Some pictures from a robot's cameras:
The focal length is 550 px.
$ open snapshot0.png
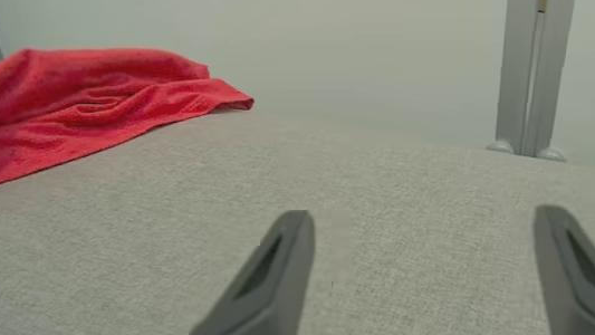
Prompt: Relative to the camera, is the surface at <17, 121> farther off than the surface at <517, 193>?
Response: yes

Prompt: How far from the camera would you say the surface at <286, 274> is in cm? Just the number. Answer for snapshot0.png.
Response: 9.4

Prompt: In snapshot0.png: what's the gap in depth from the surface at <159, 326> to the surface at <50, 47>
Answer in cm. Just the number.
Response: 81.9

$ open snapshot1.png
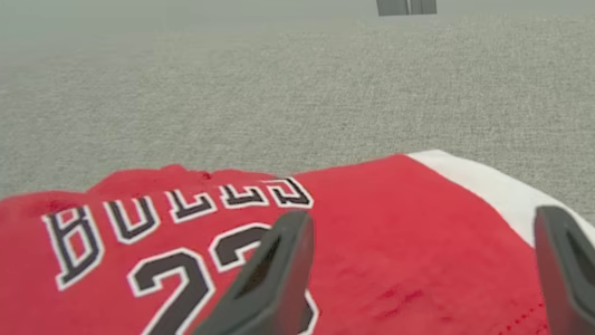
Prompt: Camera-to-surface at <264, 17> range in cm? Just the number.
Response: 75.0

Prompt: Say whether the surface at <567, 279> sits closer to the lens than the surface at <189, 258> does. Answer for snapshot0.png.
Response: yes

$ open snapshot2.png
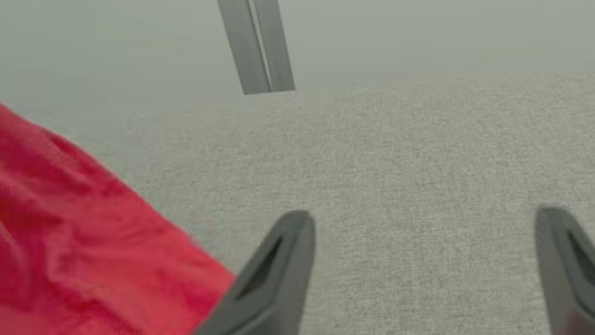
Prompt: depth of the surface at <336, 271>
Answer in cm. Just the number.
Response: 26.3

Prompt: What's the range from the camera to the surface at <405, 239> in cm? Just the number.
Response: 27.3

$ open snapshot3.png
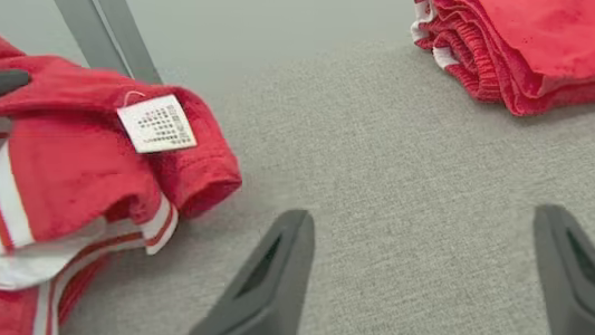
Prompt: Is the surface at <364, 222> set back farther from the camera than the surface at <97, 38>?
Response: no

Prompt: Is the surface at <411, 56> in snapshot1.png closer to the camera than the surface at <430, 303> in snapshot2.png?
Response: no

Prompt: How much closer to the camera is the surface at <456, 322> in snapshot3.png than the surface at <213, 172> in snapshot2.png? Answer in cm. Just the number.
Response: 15.6

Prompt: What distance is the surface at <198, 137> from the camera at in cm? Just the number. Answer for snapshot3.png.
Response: 27.1

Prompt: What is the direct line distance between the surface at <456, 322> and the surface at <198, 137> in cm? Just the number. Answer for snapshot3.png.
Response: 14.5

